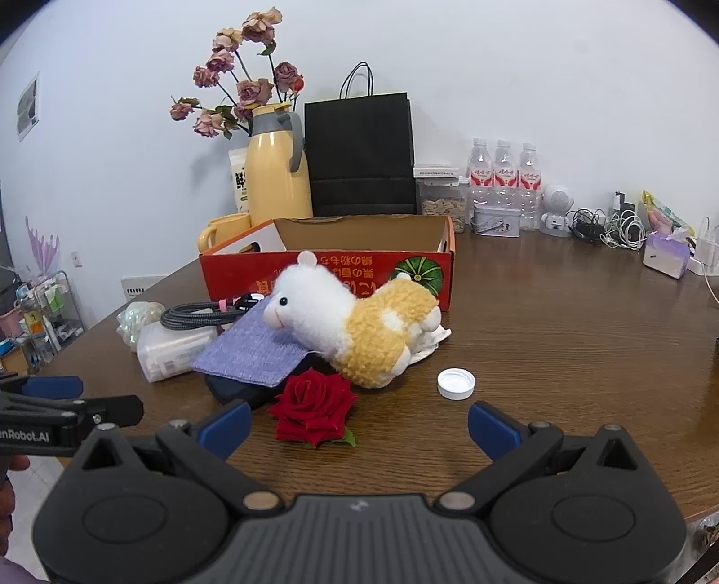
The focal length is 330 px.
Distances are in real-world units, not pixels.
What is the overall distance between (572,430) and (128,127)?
57.27 inches

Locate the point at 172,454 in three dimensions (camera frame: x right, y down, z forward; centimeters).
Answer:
(-4.7, 3.3, 7.0)

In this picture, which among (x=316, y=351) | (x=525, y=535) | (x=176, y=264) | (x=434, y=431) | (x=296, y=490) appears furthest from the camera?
(x=176, y=264)

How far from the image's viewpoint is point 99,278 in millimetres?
1226

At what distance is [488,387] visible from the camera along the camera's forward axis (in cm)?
25.6

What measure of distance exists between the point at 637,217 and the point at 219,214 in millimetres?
1211

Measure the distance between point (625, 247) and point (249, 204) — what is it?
2.973 feet

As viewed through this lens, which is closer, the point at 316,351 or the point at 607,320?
the point at 316,351

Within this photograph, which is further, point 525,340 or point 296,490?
point 525,340

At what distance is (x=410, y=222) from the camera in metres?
0.548

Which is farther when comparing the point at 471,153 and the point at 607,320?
the point at 471,153

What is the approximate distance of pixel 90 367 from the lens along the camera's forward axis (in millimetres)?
311

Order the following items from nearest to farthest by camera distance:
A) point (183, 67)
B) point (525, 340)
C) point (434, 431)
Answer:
point (434, 431) → point (525, 340) → point (183, 67)

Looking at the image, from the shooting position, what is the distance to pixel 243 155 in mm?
696

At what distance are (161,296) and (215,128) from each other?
1.392 ft

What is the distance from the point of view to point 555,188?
66.6cm

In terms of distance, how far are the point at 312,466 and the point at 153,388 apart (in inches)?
7.48

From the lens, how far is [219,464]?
6.7cm

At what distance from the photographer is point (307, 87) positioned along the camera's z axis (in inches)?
28.42

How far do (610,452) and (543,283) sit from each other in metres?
0.432

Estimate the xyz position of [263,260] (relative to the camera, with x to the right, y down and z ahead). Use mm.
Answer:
(-118, -77, 388)

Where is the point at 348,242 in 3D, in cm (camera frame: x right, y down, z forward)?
(-2.3, -14.7, 59.1)

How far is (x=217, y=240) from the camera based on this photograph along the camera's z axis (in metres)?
0.646
